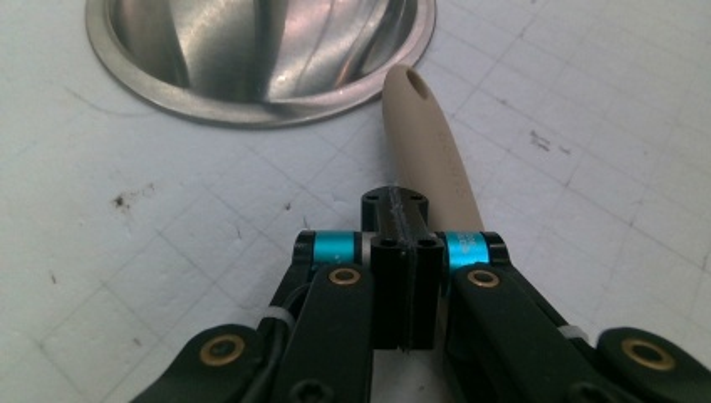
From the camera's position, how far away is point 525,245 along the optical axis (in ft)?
0.384

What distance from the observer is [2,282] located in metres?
0.102

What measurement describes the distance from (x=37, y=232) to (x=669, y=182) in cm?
21.2

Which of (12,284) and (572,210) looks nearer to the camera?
(12,284)

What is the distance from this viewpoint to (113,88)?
135mm

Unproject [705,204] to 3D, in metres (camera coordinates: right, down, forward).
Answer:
(0.124, 0.001, 0.128)

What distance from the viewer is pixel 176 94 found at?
13.1 cm

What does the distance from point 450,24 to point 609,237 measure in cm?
10.9

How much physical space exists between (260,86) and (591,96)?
5.20 inches

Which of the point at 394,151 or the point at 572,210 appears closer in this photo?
the point at 394,151

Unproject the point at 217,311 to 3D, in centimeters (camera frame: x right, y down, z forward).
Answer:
(-3.9, 3.1, 10.2)

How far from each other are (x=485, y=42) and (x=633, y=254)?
0.101 metres

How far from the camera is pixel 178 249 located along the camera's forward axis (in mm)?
110

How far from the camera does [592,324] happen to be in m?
0.107

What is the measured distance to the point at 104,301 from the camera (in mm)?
102

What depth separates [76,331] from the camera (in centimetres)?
9.8

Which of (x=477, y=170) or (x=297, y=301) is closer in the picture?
(x=297, y=301)
